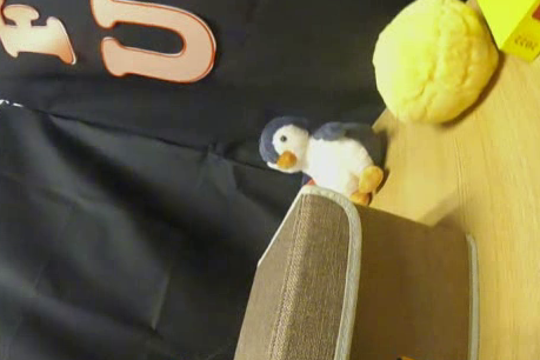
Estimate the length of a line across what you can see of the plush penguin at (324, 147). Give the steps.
True size: about 21.1 cm
Endpoints: (267, 124), (384, 173)
Size in pixels = sqrt((384 - 267)^2 + (173 - 124)^2) = 127 px
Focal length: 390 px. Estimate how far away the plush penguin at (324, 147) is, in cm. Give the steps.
Depth = focal length * true size / size in pixels = 390 * 21.1 / 127 = 64.8 cm
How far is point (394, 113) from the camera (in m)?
0.43
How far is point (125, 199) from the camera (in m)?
1.10
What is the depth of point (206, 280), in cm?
103.9
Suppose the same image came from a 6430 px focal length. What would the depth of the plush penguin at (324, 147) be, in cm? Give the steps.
Depth = focal length * true size / size in pixels = 6430 * 21.1 / 127 = 1068.3 cm
